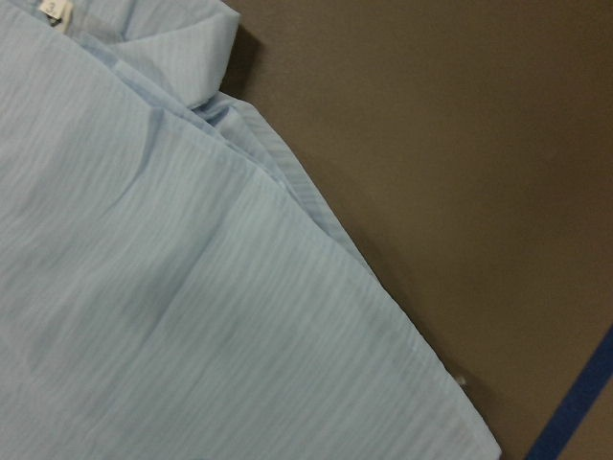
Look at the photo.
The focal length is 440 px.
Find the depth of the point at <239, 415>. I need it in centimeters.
I'd say 20.8cm.

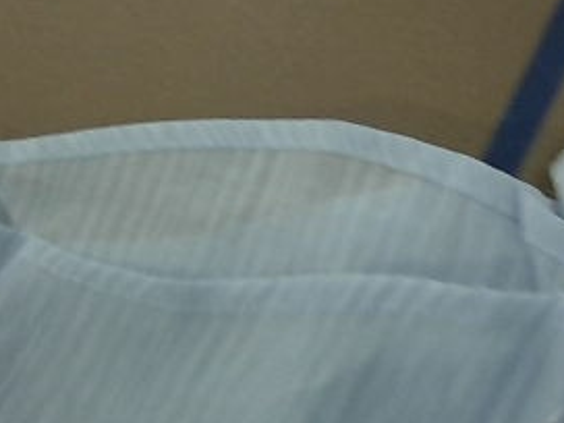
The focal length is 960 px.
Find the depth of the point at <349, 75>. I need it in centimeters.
I'd say 25.2cm.

